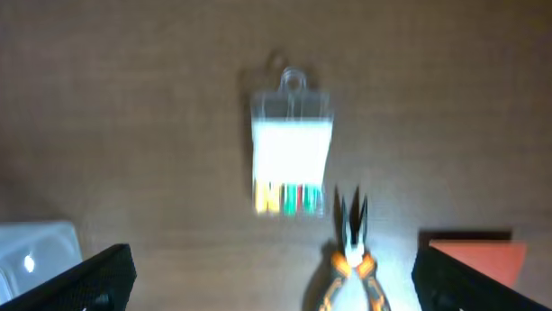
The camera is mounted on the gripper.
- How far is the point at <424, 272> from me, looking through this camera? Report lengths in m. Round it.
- In camera coordinates, the point at <424, 272> has a depth of 0.09 m.
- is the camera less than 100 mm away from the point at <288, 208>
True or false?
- false
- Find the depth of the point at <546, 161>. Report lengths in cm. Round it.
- Seen from the camera, the point at <546, 161> lies at a depth of 29 cm.
